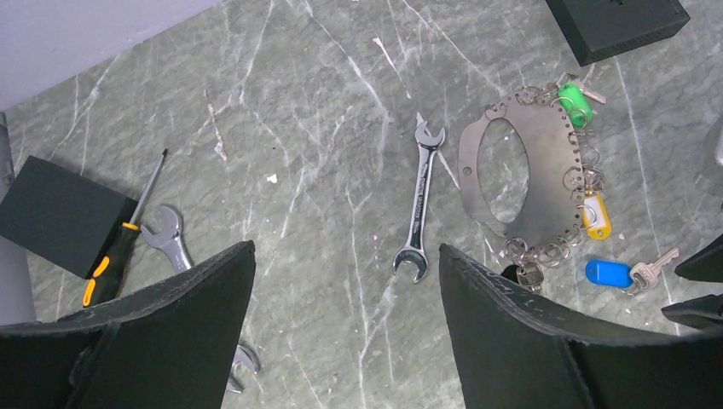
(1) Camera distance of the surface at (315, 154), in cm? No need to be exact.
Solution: 42 cm
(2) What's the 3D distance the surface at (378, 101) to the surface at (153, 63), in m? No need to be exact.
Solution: 0.31 m
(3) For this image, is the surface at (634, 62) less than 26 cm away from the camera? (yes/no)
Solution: no
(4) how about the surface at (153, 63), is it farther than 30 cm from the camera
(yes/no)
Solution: yes
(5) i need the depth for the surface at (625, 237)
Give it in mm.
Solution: 348 mm
